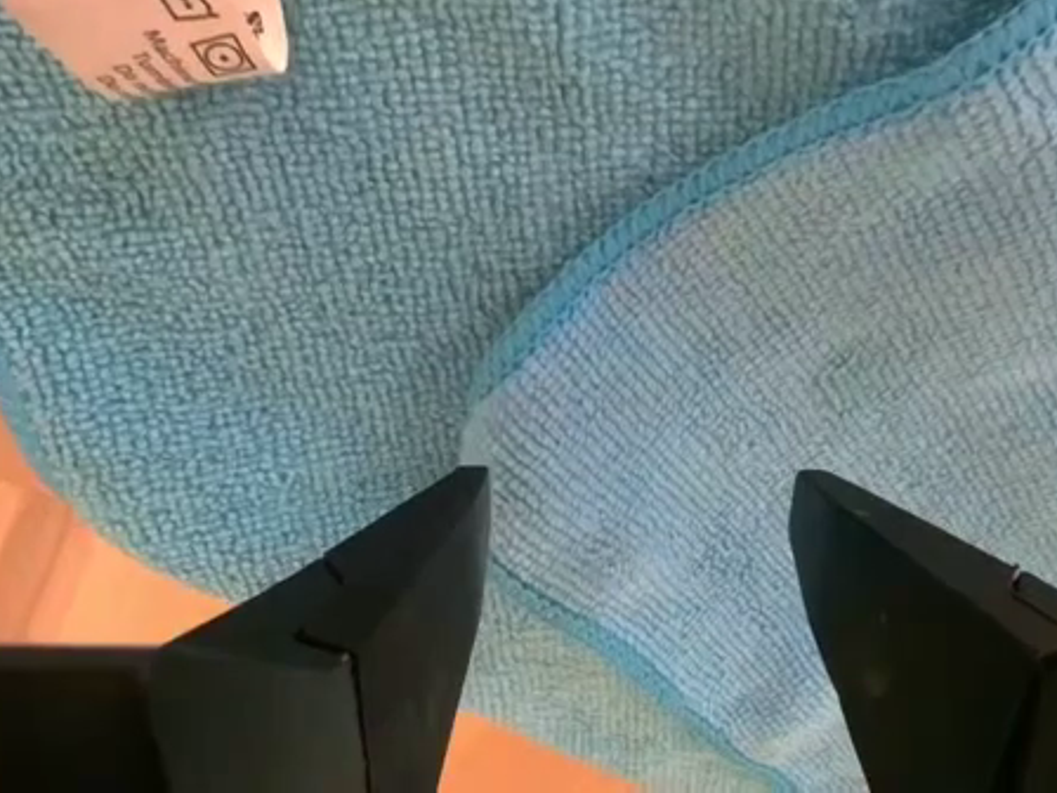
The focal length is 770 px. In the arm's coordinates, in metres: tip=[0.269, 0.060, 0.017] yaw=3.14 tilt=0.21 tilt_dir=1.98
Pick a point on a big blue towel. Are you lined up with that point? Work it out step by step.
Big blue towel: at (659, 223)
Going straight down, the gripper lands at: (630, 445)
Error right in the picture ≈ 0.003 m
Error up in the picture ≈ 0.037 m
Picture right, in the arm's axes = (cos(yaw), sin(yaw)) = (cos(3.14), sin(3.14)) = (-1.000, 0.002)
Picture up, in the arm's axes = (-sin(yaw), cos(yaw)) = (-0.002, -1.000)
Move = error right × picture right + error up × picture up = 0.003 × (-1.000, 0.002) + 0.037 × (-0.002, -1.000) = (-0.003, -0.037) m
Goal = tip + move = (0.269, 0.060) + (-0.003, -0.037) = (0.266, 0.023) m
Length of the move = √((-0.003)² + (-0.037)²) = 0.037 m
Lined up (within 0.02 m)? 0.037 ≥ 0.02, so no
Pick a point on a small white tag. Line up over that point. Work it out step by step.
Small white tag: at (156, 24)
Going straight down, the gripper lands at: (630, 445)
Error right in the picture ≈ -0.054 m
Error up in the picture ≈ 0.064 m
Picture right, in the arm's axes = (cos(yaw), sin(yaw)) = (cos(3.14), sin(3.14)) = (-1.000, 0.002)
Picture up, in the arm's axes = (-sin(yaw), cos(yaw)) = (-0.002, -1.000)
Move = error right × picture right + error up × picture up = -0.054 × (-1.000, 0.002) + 0.064 × (-0.002, -1.000) = (0.054, -0.064) m
Goal = tip + move = (0.269, 0.060) + (0.054, -0.064) = (0.323, -0.004) m
Length of the move = √(0.054² + (-0.064)²) = 0.084 m
Already lined up (within 0.02 m)? 0.084 ≥ 0.02, so no
